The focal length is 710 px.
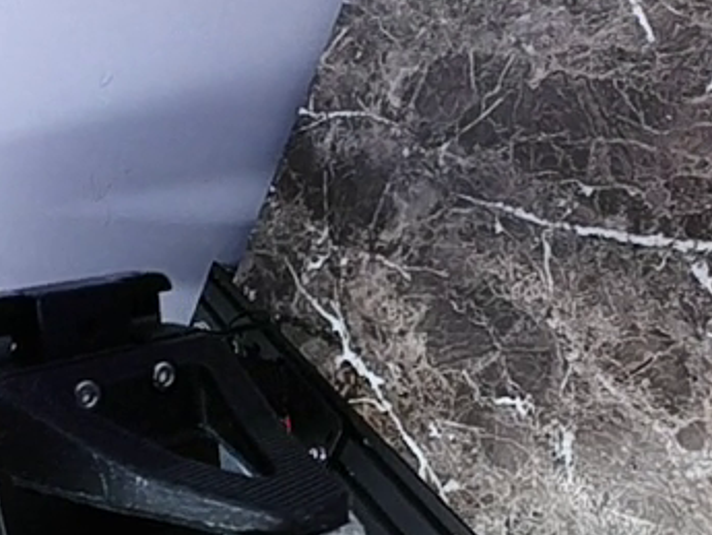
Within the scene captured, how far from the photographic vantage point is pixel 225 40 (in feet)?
2.24

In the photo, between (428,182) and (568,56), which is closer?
(568,56)

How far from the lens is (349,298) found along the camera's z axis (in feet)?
1.87

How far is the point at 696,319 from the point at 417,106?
29.3 cm

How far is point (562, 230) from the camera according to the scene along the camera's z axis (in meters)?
0.42

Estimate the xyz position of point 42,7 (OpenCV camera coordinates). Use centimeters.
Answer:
(-28.5, -24.6, 58.2)

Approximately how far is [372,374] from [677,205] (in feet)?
0.86

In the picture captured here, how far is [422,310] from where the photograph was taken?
50.4cm

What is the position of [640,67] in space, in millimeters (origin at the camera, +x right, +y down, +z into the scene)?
(174, -122, 397)

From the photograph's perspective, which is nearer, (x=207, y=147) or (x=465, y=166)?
(x=465, y=166)

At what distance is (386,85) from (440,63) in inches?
2.58

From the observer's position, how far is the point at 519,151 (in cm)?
46.2

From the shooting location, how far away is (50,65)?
60.6 centimetres

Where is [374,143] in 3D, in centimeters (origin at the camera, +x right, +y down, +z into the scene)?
(1.6, -10.4, 59.2)

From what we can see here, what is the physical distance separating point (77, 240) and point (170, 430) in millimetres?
578

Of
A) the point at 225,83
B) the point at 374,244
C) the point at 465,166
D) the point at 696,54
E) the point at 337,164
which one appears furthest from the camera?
the point at 225,83

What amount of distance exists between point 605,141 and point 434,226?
0.15m

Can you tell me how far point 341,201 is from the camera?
61.0cm

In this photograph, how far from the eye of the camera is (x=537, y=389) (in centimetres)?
41.0

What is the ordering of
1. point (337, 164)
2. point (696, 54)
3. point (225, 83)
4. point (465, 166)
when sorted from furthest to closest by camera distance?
point (225, 83)
point (337, 164)
point (465, 166)
point (696, 54)

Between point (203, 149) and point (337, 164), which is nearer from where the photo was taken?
point (337, 164)

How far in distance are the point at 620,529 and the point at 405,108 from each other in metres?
0.36

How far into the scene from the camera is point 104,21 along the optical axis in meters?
0.62
